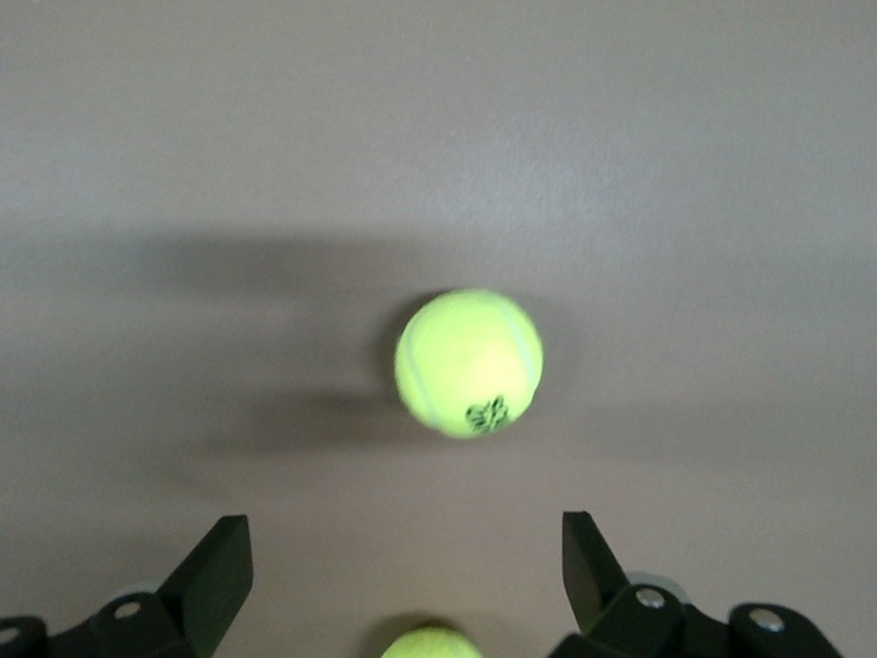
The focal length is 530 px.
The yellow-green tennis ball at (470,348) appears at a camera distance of 225mm.
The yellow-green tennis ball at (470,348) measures 66mm across.
